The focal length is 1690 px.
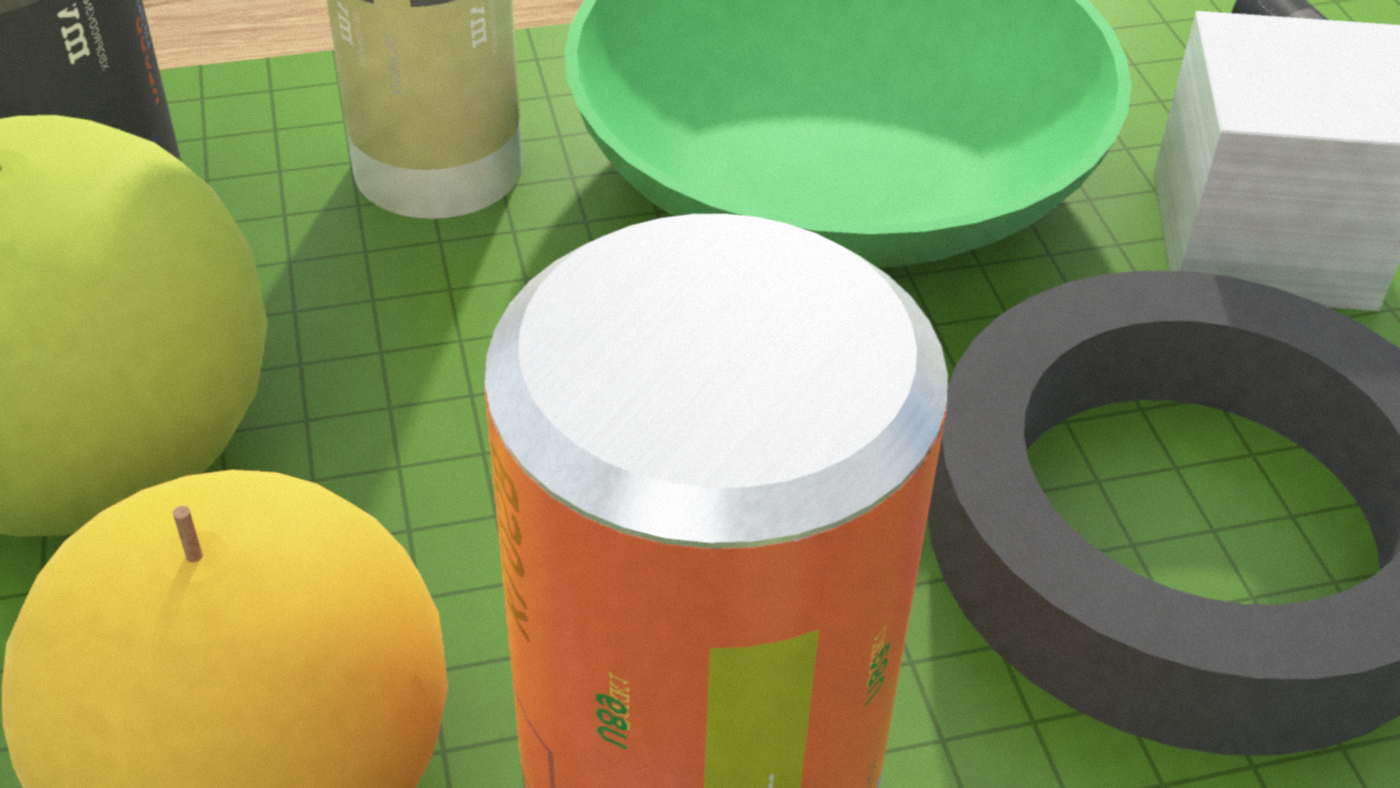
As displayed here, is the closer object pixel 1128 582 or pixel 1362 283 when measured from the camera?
pixel 1128 582

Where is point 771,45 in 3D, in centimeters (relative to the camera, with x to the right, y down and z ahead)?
(1.9, -9.5, 45.8)

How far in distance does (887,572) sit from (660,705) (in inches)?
1.21

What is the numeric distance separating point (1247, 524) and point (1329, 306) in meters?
0.076

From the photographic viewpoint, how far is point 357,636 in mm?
257

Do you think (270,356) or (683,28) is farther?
(683,28)

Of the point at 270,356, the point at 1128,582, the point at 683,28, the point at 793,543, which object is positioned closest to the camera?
the point at 793,543

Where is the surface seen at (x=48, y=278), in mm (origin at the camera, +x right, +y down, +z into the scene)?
(-113, -20, 293)

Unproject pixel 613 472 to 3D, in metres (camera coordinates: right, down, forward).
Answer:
(-0.009, 0.008, 0.177)

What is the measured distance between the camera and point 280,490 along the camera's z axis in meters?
0.272

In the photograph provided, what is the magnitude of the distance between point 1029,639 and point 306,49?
1944 mm

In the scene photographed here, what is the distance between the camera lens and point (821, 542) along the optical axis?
0.179 meters

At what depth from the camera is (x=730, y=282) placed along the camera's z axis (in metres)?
0.198

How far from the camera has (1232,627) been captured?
302mm

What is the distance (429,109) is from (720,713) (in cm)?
23.1

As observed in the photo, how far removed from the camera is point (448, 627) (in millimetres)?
328

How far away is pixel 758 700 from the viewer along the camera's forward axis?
0.196 metres

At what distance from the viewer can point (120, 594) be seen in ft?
0.827

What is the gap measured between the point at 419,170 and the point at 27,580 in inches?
5.22

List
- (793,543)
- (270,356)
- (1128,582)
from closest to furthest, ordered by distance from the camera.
(793,543), (1128,582), (270,356)

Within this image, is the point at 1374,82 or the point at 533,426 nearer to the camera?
the point at 533,426

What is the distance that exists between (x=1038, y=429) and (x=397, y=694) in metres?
0.162

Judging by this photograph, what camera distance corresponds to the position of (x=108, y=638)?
24.8cm
